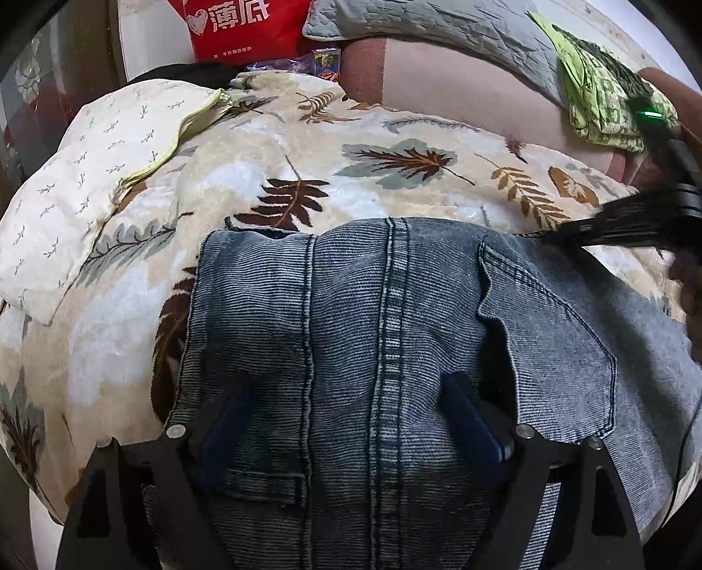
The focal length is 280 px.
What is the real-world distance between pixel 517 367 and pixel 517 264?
68mm

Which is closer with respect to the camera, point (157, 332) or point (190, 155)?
point (157, 332)

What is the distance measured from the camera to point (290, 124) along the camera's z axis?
301mm

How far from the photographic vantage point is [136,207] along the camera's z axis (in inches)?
8.12

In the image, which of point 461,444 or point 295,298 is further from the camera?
point 295,298

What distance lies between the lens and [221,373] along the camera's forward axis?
9.8 cm

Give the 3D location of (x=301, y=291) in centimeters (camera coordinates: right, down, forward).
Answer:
(-2.0, 0.3, 11.1)

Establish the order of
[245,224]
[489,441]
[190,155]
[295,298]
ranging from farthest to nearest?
1. [190,155]
2. [245,224]
3. [295,298]
4. [489,441]

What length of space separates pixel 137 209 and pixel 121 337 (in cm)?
15.4

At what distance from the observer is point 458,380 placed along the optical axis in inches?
3.65

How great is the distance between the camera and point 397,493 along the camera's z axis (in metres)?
0.069

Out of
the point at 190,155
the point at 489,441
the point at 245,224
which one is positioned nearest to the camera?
the point at 489,441

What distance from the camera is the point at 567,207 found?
0.275 m

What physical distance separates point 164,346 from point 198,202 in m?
0.101

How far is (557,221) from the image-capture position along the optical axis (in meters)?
0.248

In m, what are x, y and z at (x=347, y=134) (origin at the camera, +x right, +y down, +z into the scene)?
(-0.004, -0.201, 0.327)

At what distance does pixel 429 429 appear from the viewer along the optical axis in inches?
3.29

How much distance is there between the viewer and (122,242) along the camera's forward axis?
0.172m

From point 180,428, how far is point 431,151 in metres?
0.357

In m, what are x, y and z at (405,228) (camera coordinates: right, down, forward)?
(0.026, -0.027, 0.131)

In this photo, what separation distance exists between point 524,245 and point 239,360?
0.208 m

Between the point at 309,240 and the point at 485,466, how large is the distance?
114 mm
